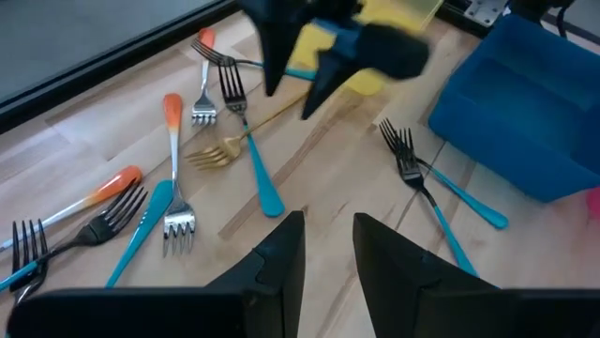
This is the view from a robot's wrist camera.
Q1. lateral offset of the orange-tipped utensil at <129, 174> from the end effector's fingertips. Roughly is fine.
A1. 174 mm left.

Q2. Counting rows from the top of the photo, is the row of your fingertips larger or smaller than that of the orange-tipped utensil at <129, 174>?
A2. Larger.

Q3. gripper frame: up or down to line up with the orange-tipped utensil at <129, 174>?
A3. Down.

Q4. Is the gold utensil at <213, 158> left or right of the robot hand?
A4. Left.

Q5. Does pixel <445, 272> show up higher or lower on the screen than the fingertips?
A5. Lower.

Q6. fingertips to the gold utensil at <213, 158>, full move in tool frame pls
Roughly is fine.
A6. 103 mm left, 38 mm down, 202 mm forward.

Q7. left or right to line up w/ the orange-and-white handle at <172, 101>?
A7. Left.

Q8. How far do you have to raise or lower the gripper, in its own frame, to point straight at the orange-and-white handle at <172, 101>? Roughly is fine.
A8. 13 mm up.

